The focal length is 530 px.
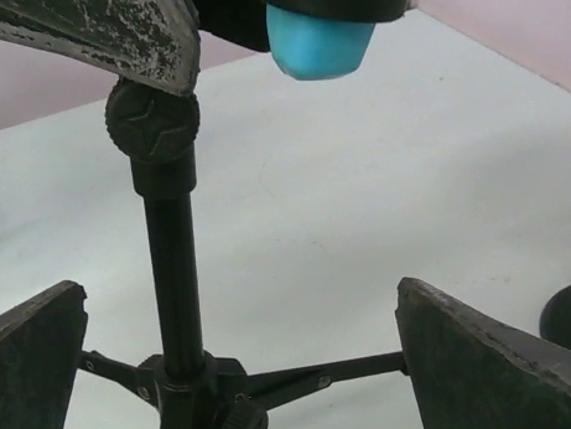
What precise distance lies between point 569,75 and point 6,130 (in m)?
0.715

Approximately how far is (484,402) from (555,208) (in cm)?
48.2

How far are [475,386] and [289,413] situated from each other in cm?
29.9

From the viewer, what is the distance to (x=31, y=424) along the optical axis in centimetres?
10.8

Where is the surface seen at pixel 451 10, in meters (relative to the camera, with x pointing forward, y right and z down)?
(0.840, 0.250, -0.310)

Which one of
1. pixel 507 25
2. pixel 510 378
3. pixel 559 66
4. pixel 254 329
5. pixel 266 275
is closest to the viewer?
pixel 510 378

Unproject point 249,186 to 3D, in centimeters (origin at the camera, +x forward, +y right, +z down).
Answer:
(56.5, -3.9, -2.9)

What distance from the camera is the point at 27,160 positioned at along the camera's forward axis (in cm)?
61.1

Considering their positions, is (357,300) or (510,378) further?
(357,300)

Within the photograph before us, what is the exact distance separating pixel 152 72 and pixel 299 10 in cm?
3.0

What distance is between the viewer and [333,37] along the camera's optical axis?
10.1 centimetres

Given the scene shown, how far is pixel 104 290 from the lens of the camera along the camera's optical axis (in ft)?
1.527

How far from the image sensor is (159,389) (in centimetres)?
18.7

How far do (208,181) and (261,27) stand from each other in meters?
0.452

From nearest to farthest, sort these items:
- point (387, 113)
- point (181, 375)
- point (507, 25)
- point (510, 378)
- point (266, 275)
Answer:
point (510, 378)
point (181, 375)
point (266, 275)
point (387, 113)
point (507, 25)

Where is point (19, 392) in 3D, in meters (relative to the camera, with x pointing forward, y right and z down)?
(0.101, -0.053, 0.036)

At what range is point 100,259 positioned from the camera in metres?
0.494

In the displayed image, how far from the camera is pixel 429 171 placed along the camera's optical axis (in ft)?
1.885

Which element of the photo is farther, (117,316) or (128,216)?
(128,216)

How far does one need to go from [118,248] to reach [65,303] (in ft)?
1.273

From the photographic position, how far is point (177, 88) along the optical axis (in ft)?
0.333

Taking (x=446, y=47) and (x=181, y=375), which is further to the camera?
(x=446, y=47)

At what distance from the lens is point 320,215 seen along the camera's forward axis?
1.740 ft
